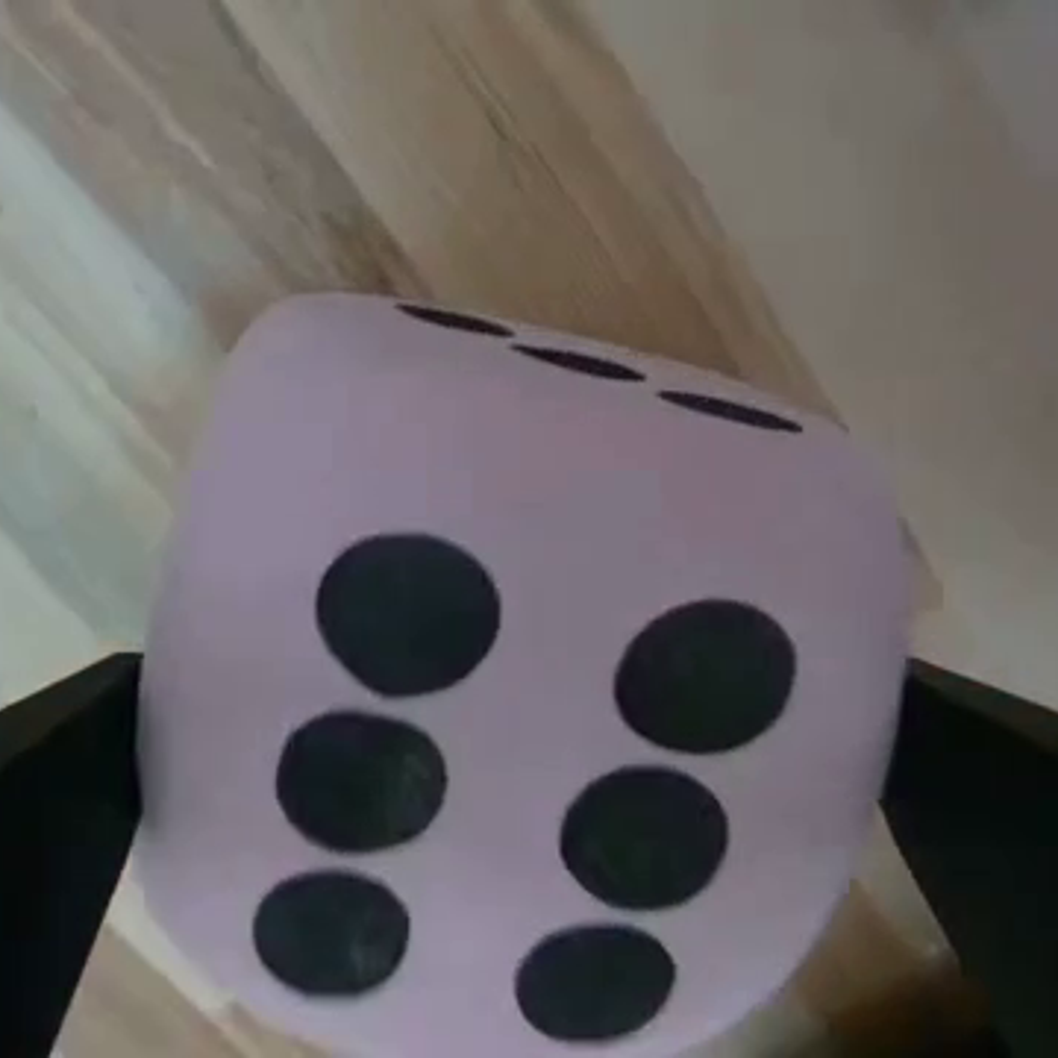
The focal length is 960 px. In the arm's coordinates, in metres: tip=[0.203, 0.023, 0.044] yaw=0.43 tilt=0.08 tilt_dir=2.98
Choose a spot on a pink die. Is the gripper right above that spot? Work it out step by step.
Pink die: at (530, 677)
Going straight down, the gripper lands at: (520, 703)
Offset right in the image: about 0.000 m
Offset up in the image: about 0.012 m
Image right, in the arm's axes = (cos(yaw), sin(yaw)) = (cos(0.43), sin(0.43)) = (0.909, 0.417)
Image up, in the arm's axes = (-sin(yaw), cos(yaw)) = (-0.417, 0.909)
Move = offset right * image right + offset up * image up = 0.000 * (0.909, 0.417) + 0.012 * (-0.417, 0.909) = (-0.005, 0.011) m
New position = tip + move = (0.203, 0.023) + (-0.005, 0.011) = (0.198, 0.034) m
Distance to move = sqrt((-0.005)^2 + 0.011^2) = 0.012 m
Lined up (within 0.02 m)? 0.012 < 0.02, so yes
